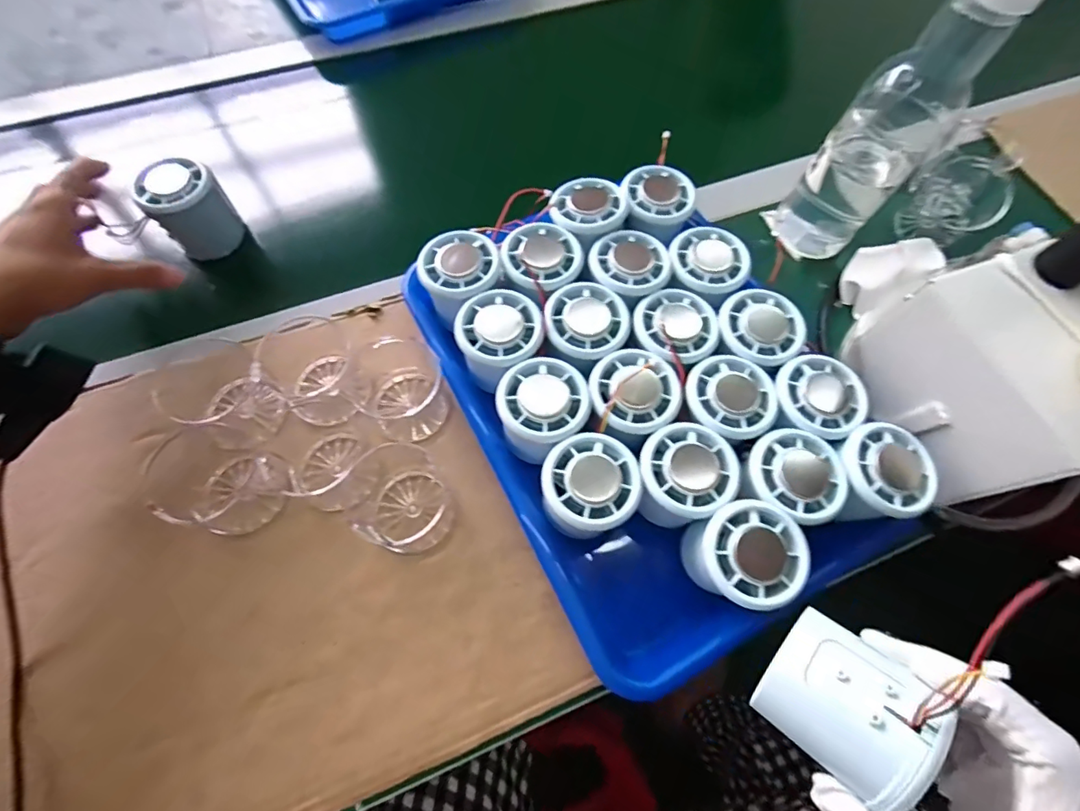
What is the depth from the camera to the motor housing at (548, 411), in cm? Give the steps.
Edge pixels: (540, 357), (540, 465)
Physical span across the line of sight: about 7.2 cm
Span in pixels = 465 - 357 = 108 px
Focal length: about 490 px
Distance from the camera = focal length * physical span / span in pixels = 490 * 7.2 / 108 = 32.7 cm
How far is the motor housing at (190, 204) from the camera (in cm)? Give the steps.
Edge pixels: (149, 165), (236, 251)
Physical span across the line of sight: about 10.0 cm
Span in pixels = sqrt((236 - 149)^2 + (251 - 165)^2) = 122 px
Distance from the camera = focal length * physical span / span in pixels = 490 * 10.0 / 122 = 40.2 cm
